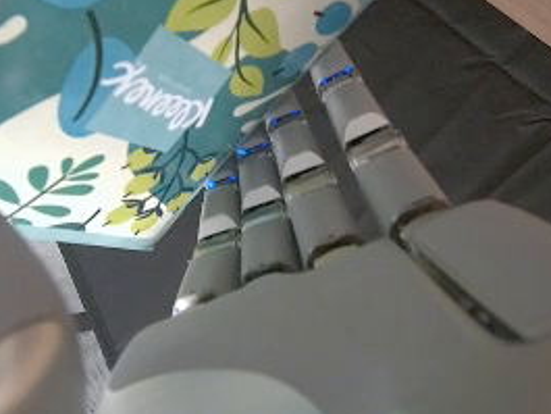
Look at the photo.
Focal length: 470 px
Input: Depth reading at the spot at pixel (445, 186) (centimeters)? Leave out the unit.
Output: 62
Input: Let me know the depth of the spot at pixel (437, 144). Measure in centimeters. Leave out the unit.
Output: 63
Input: How much distance separates the camera from the spot at pixel (506, 75) (centimeters)? Leave out the unit.
Output: 60
Input: Tell me the distance from the viewpoint to the spot at pixel (75, 267). Measure in centimeters. Leave out the unit.
Output: 94
Input: What distance is the spot at pixel (389, 96) from the camera at (centimeters)? Leave out the unit.
Output: 66
Input: Next: the spot at pixel (439, 30) or the spot at pixel (77, 290), which is closer to the camera?
Output: spot at pixel (439, 30)
